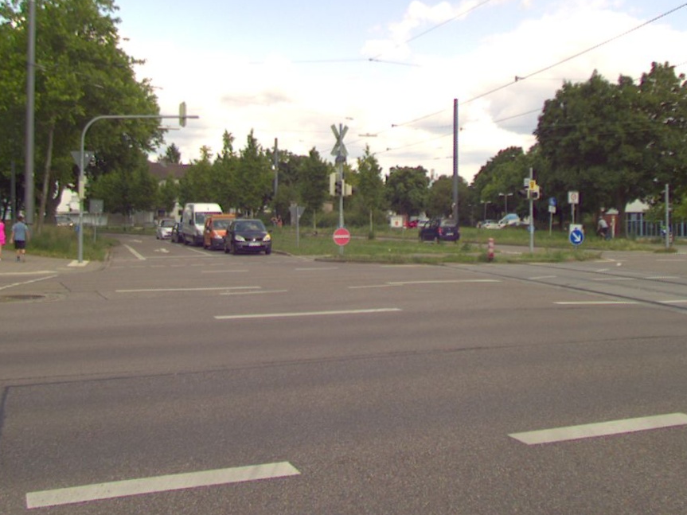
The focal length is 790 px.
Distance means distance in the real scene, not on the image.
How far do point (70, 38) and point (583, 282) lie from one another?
27.9m

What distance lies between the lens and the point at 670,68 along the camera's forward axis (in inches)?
2372

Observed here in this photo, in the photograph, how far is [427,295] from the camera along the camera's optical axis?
49.2 ft

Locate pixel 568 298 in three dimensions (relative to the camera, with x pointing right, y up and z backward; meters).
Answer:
(4.12, -0.71, -14.95)

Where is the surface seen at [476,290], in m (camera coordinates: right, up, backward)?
(2.66, -0.64, -16.28)

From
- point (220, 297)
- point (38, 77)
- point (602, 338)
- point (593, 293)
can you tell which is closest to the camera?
point (602, 338)

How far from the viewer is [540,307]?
1311 centimetres

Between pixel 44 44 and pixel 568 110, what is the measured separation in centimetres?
3595

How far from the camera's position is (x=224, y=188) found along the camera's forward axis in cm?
5467

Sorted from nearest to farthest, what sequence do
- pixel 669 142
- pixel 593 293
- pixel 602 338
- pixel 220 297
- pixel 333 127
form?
pixel 602 338 < pixel 220 297 < pixel 593 293 < pixel 333 127 < pixel 669 142

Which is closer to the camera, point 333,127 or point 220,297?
point 220,297

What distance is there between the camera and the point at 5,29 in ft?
123

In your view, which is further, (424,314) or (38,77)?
(38,77)

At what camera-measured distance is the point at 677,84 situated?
2313 inches

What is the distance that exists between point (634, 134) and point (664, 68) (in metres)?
7.69

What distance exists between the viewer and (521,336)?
32.2 ft

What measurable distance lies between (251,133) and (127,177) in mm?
27891

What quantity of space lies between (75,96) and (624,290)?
2776 centimetres

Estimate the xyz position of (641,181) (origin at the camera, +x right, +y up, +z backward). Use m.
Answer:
(21.01, 5.32, -57.21)

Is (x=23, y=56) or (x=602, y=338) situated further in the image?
(x=23, y=56)

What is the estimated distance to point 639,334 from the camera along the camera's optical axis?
9.98m

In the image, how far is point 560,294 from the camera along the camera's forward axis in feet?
52.7

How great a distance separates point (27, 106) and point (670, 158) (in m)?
41.9
